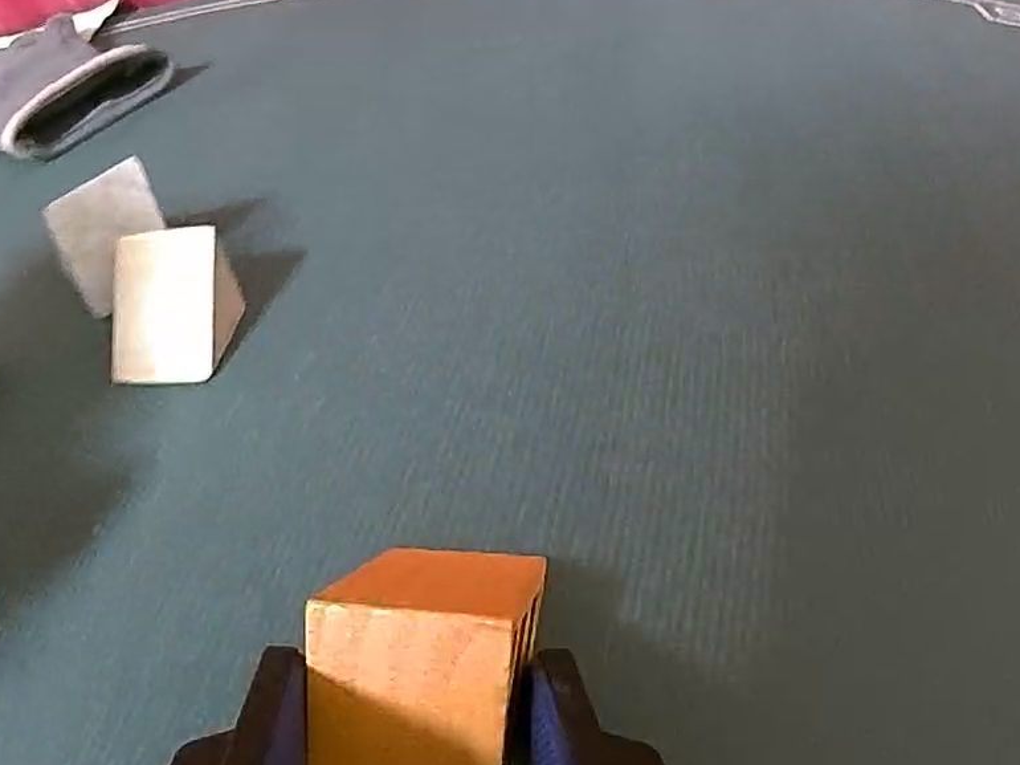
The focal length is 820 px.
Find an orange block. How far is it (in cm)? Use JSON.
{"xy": [420, 646], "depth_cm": 10.8}
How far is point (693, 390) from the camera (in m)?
0.169
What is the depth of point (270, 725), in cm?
9.5
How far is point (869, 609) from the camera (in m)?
0.127
